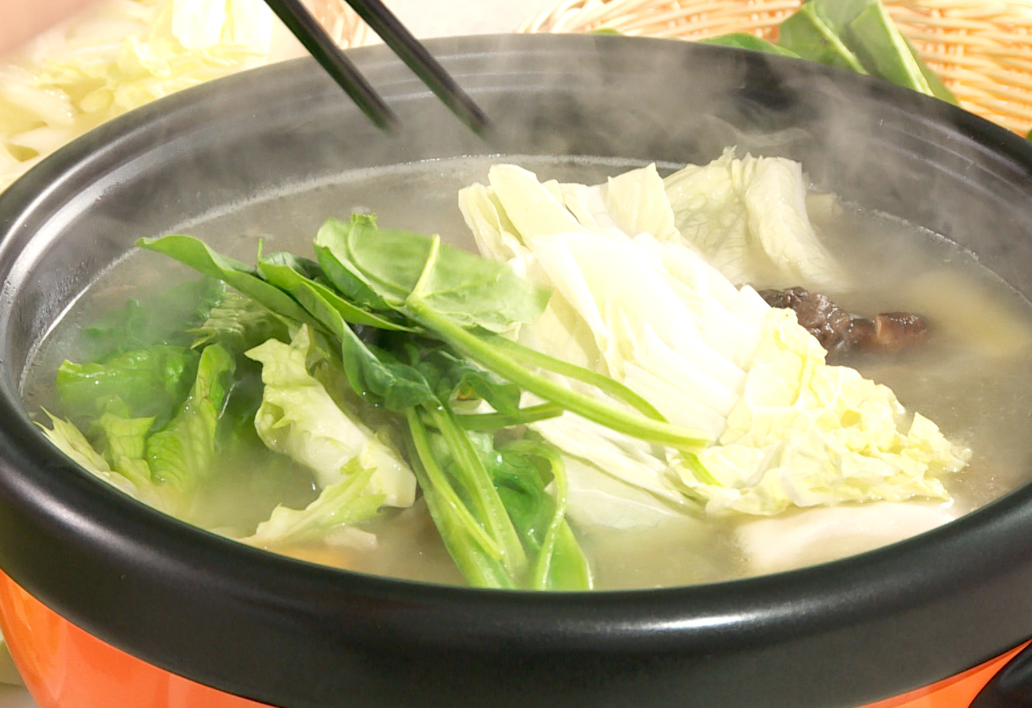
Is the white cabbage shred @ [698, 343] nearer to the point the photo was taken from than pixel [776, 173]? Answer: Yes.
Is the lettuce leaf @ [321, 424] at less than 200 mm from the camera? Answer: No.
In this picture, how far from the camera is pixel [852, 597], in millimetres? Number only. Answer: 286
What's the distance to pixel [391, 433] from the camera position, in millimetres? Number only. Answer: 363
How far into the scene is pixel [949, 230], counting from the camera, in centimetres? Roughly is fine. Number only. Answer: 46
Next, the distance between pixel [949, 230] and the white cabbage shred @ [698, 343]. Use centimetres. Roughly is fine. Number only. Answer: 11
